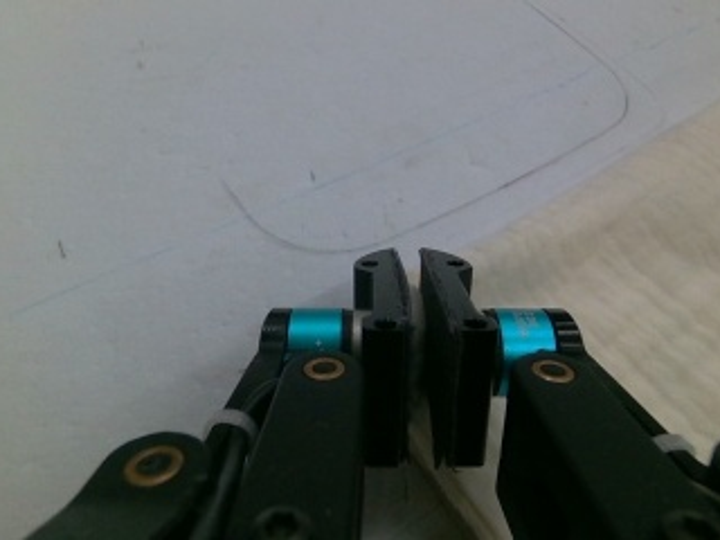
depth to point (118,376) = 4 inches
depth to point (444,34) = 7 inches
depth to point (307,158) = 6 inches
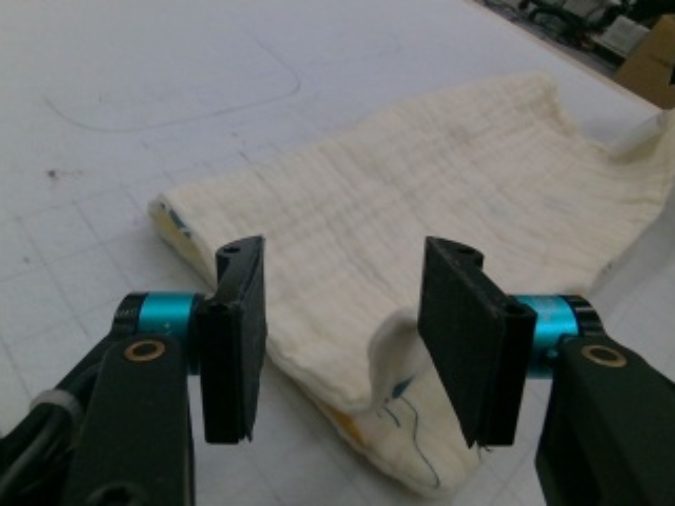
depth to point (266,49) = 12 inches
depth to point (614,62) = 118 inches
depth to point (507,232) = 9 inches
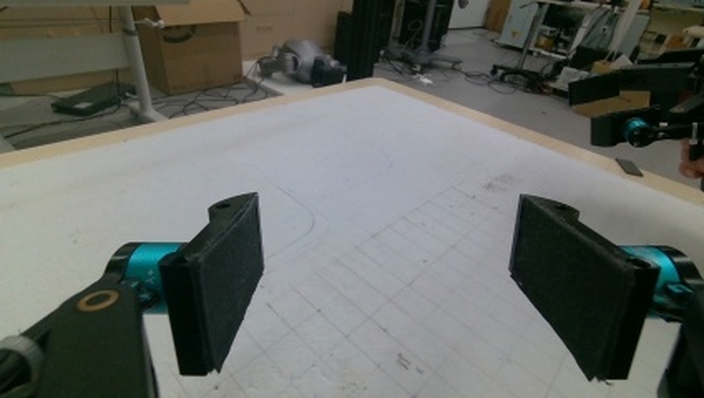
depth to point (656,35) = 130 inches
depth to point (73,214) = 10 inches
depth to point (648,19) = 120 inches
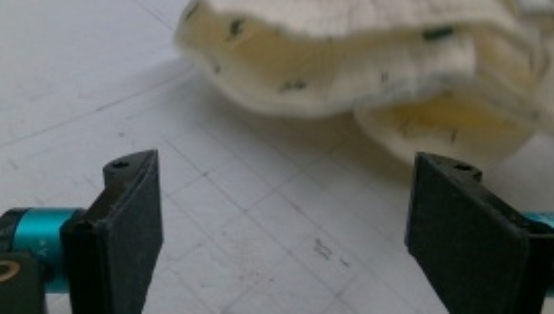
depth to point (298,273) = 6 inches
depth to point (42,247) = 3 inches
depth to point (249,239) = 7 inches
